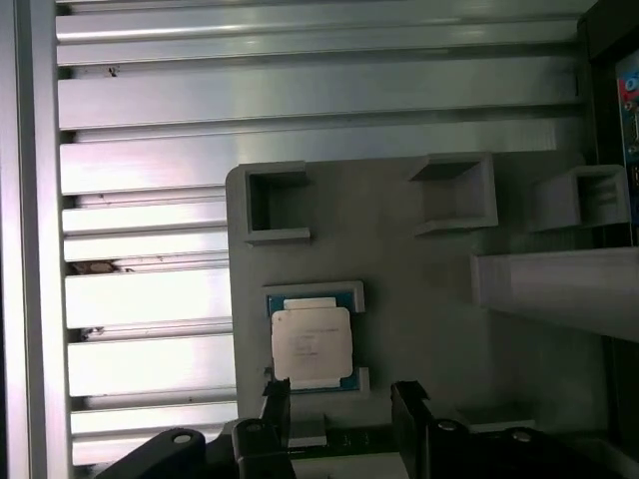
nearest to cam (the cpu @ x=312, y=344|the point at x=630, y=257) = point at x=630, y=257
nearest to cam (the point at x=206, y=455|the point at x=169, y=47) = point at x=206, y=455
nearest to cam (the point at x=308, y=461|the point at x=185, y=140) = point at x=308, y=461
the point at x=541, y=392 camera depth (inches) = 9
the point at x=381, y=462 distance to camera (inches) = 8
distance the cpu @ x=312, y=344 to the point at x=206, y=455 (inches) = 5
range the point at x=630, y=257 to the point at x=169, y=47 (inches) = 10
the point at x=308, y=461–the point at x=541, y=392 distance (inches) = 6
